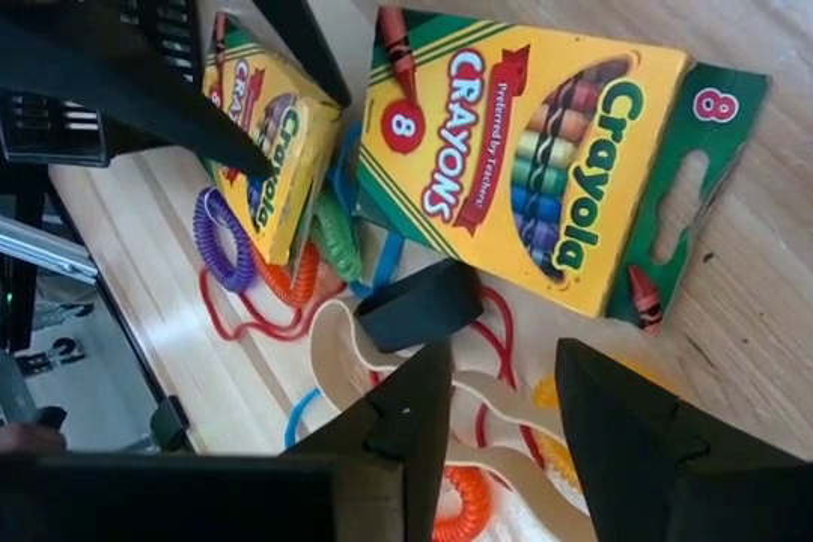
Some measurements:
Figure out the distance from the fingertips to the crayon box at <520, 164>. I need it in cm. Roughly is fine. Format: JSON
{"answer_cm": 6}
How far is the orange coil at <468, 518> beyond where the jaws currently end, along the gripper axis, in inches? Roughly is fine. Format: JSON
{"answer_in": 2}
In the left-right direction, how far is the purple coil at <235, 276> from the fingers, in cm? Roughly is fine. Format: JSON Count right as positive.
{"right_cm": -13}
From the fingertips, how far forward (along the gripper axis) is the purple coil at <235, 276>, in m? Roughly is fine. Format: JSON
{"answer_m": 0.14}
